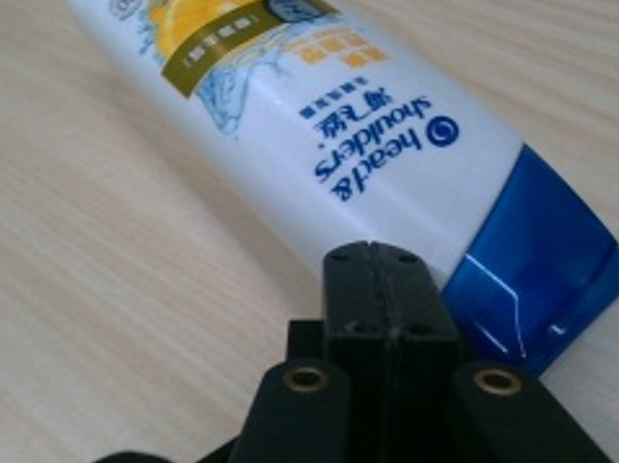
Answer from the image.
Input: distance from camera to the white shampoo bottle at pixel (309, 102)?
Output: Close to 13.1 cm.
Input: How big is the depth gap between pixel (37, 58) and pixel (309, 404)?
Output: The gap is 13.6 cm.
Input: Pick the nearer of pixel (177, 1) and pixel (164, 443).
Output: Pixel (164, 443) is in front.
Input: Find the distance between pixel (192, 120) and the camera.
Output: Roughly 14.5 cm from the viewpoint.
